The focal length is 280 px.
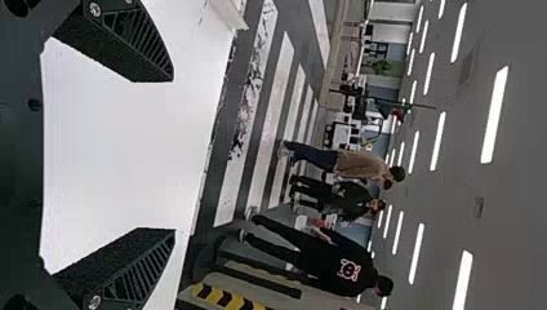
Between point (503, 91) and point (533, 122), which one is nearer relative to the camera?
point (533, 122)

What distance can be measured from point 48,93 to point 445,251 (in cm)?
516.6

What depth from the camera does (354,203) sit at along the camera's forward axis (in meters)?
4.85

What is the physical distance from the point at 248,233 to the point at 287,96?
1903mm

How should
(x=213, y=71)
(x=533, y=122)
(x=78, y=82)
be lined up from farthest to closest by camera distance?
(x=533, y=122)
(x=213, y=71)
(x=78, y=82)

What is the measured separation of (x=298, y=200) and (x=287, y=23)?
379.9 cm

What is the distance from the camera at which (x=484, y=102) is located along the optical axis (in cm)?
404.0

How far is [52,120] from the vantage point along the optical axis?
327 mm

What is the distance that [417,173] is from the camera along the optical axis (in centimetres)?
725.7

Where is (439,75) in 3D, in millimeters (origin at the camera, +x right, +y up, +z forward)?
(4042, 1960, 6972)

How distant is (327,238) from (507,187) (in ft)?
6.63

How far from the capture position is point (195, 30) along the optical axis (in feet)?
1.80

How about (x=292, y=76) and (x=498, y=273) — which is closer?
(x=498, y=273)

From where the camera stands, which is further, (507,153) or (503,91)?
(503,91)

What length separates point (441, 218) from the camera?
15.734ft

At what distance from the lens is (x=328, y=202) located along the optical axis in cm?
497.9

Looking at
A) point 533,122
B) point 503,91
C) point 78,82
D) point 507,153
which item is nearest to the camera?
point 78,82

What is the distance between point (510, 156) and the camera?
3.07m

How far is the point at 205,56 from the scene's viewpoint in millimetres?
599

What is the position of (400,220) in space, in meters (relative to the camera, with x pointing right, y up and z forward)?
(3.544, -1.920, 8.066)

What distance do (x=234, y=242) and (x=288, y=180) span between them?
211.5cm

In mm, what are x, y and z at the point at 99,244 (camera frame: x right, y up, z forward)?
(-272, -139, 426)

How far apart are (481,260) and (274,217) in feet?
9.20
